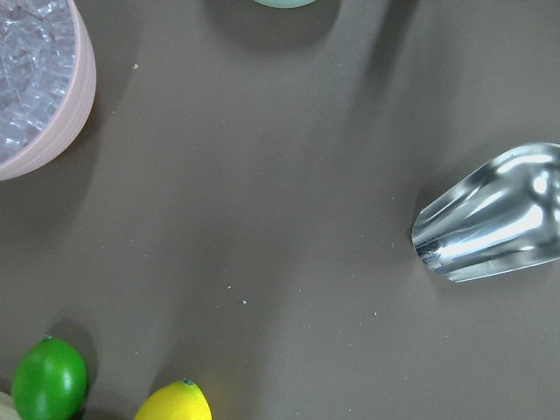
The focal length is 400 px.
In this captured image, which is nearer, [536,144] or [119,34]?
[536,144]

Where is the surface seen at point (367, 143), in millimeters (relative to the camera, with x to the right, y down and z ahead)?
(80, -61, 378)

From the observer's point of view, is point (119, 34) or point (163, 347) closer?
point (163, 347)

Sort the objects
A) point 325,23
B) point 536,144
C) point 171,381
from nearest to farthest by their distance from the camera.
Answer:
point 536,144 → point 171,381 → point 325,23

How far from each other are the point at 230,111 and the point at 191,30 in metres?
0.09

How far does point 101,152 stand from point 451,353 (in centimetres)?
37.0

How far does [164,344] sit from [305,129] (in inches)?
9.30

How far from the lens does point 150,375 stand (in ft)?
1.19

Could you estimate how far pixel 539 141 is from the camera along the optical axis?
0.38m

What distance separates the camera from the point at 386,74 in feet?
1.26

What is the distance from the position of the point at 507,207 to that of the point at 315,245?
0.17m

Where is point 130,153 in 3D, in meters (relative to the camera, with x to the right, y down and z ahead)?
(-0.142, -0.052, 0.382)

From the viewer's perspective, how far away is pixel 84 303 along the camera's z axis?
370 millimetres

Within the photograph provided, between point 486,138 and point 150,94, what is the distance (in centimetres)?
32.0

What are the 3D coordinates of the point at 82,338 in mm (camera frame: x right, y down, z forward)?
(-180, 118, 367)

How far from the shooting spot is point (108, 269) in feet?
1.22

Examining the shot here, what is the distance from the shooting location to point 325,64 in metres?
0.39

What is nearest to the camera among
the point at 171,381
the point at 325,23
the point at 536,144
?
the point at 536,144

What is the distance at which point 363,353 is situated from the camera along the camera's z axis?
14.18 inches

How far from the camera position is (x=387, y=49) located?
38.7 cm

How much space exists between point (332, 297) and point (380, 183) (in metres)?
0.11

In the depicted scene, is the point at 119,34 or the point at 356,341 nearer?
the point at 356,341

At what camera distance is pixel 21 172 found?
0.32m
